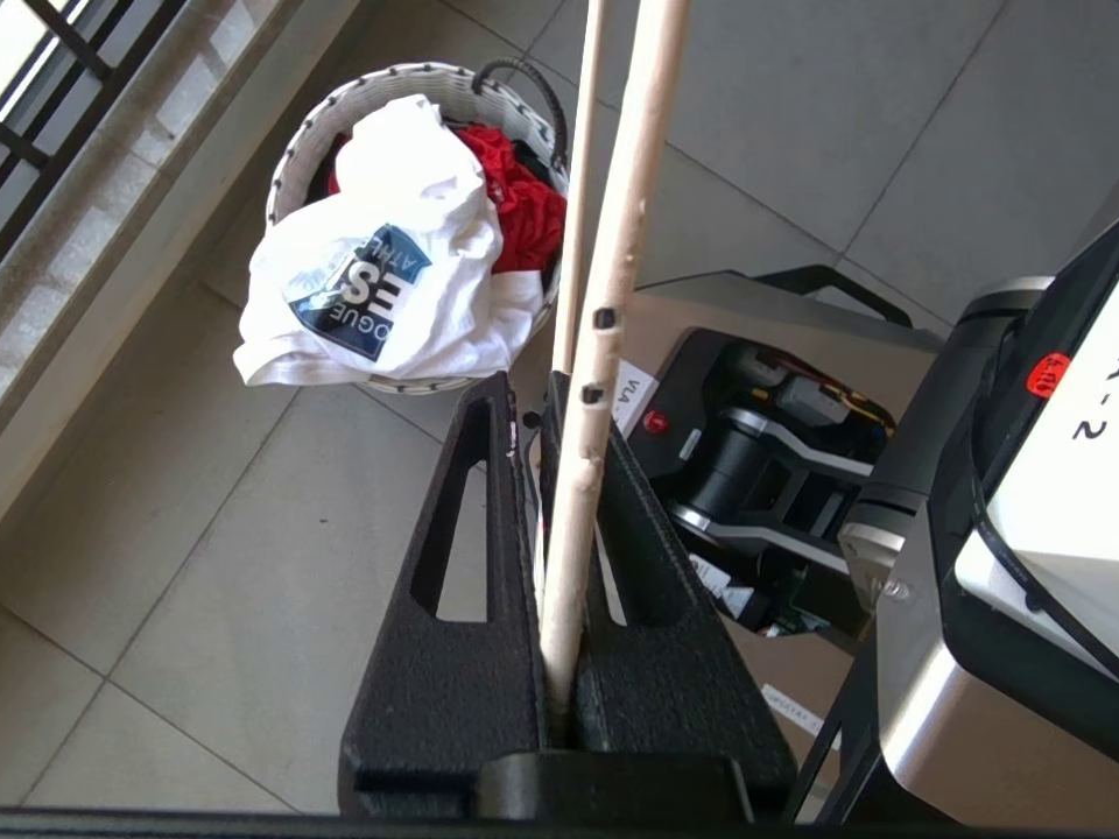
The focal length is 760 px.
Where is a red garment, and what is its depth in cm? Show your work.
Position in the image: (529, 202)
Endpoints: (500, 131), (537, 269)
Apparent size = sqrt((537 - 500)^2 + (269 - 131)^2) = 143 px
Real size ≈ 16.8 cm
Distance from the camera = focal length * real size / apparent size = 760 * 16.8 / 143 = 89.3 cm
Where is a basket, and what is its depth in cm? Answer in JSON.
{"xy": [472, 97], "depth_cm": 87.4}
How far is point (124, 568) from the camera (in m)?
1.166
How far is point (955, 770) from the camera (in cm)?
29.5
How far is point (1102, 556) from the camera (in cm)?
26.6
